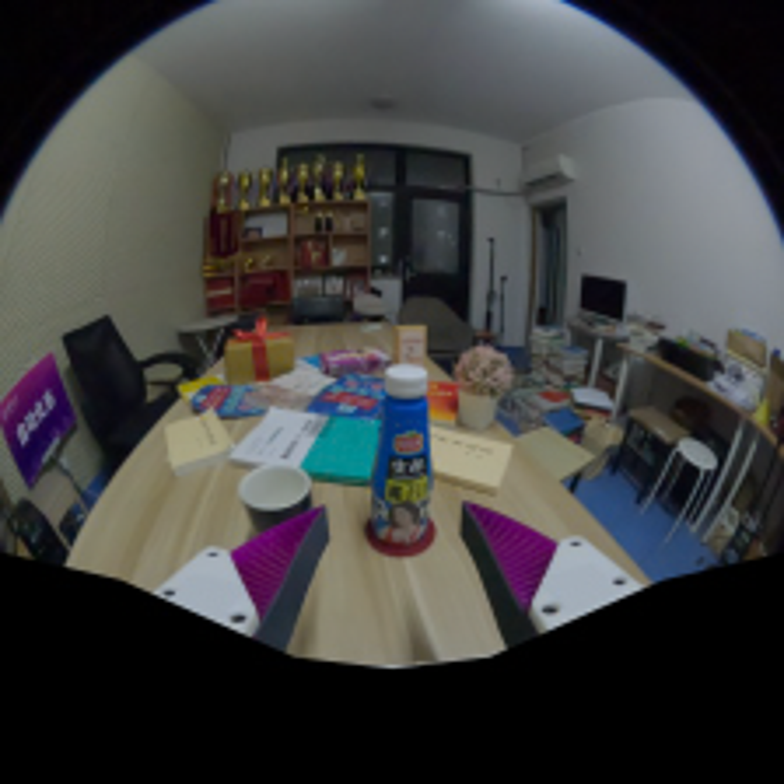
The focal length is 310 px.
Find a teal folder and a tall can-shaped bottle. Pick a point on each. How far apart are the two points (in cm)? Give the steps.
Teal folder: at (344, 449), depth ≈ 51.6 cm
Tall can-shaped bottle: at (404, 442), depth ≈ 29.6 cm
Gap across the image ≈ 10.8 cm
Depth gap = 51.6 - 29.6 = 22.0 cm
Total distance = sqrt(gap across the image^2 + depth gap^2) = sqrt(10.8^2 + 22.0^2) = 24.5 cm
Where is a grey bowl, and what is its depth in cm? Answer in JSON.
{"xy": [278, 495], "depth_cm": 33.8}
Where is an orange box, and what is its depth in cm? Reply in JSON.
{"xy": [253, 351], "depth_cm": 79.4}
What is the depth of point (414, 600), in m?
0.26
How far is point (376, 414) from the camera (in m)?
0.64
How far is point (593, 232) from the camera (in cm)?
214.2
